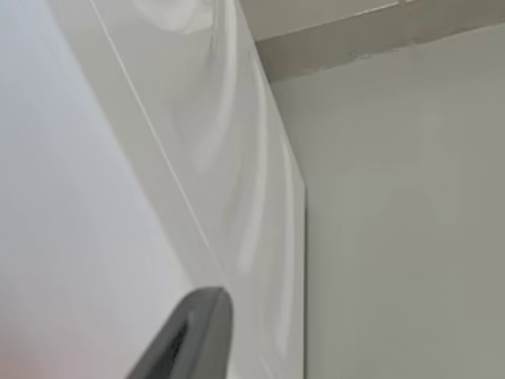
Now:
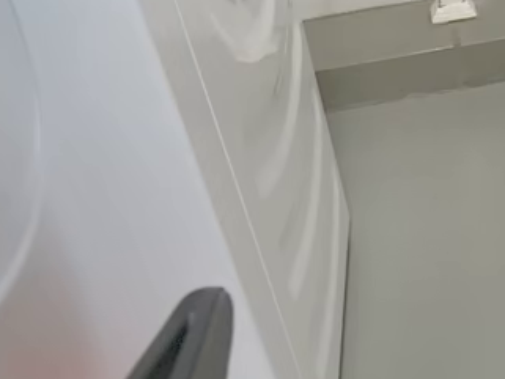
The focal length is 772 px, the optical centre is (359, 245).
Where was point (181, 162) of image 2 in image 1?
[101, 143]
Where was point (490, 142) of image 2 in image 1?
[442, 98]
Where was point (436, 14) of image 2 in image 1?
out of view
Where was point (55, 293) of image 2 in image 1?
out of view
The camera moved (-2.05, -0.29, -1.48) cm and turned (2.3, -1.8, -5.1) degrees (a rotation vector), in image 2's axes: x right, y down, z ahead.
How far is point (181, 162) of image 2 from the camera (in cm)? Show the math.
Match in image 1: (101, 143)
Lens distortion: small
Corrected for the turn = (101, 143) rotated by (-2.3, 1.8, 5.1) degrees = (137, 154)
Shift in x = 137 - 181 = -44 px
Pixels from centre = 137 - 359 = -222 px
Depth = (focal length × move right - pixels from centre × move ahead) / shift = (772 × (-2.05) - (-222) × (-1.48)) / (-44) = (-1582.6 - 328.56) / (-44) = -1911.16 / (-44) = 43.4 cm
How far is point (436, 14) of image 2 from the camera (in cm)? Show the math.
Match in image 1: out of view, so can't triangulate
Depth ≈ 132.2 cm
